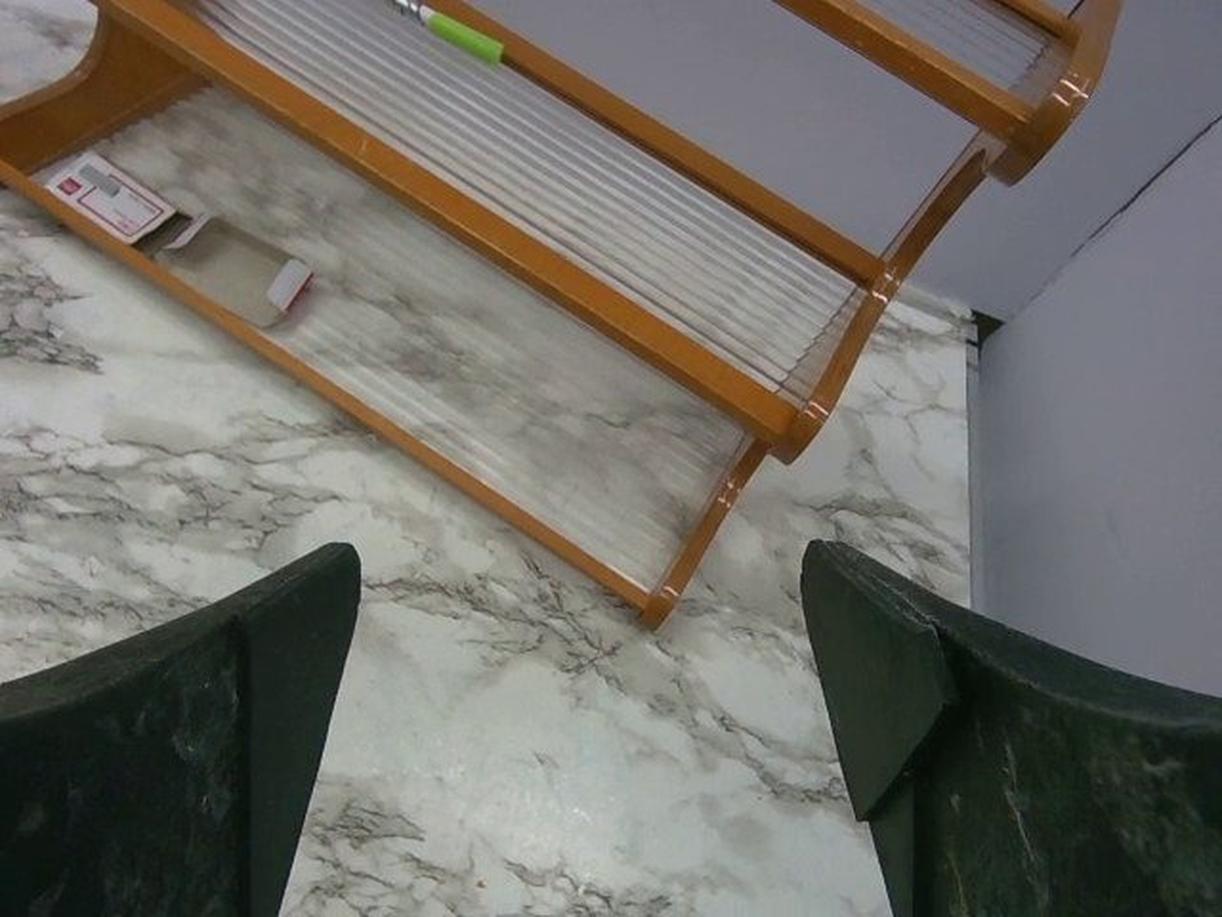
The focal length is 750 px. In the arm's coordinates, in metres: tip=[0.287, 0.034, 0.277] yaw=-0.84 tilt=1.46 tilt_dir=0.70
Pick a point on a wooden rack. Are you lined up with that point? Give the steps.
Wooden rack: at (1012, 65)
Going straight down, the gripper lands at: (452, 787)
Gap right in the image ≈ 0.149 m
Gap up in the image ≈ 0.194 m
Image right, in the arm's axes = (cos(yaw), sin(yaw)) = (cos(-0.84), sin(-0.84)) = (0.667, -0.745)
Image up, in the arm's axes = (-sin(yaw), cos(yaw)) = (0.745, 0.667)
Move = gap right × image right + gap up × image up = 0.149 × (0.667, -0.745) + 0.194 × (0.745, 0.667) = (0.244, 0.018) m
New position = tip + move = (0.287, 0.034) + (0.244, 0.018) = (0.531, 0.052) m
Distance to move = √(0.244² + 0.018²) = 0.245 m
Lined up (within 0.02 m)? 0.245 ≥ 0.02, so no
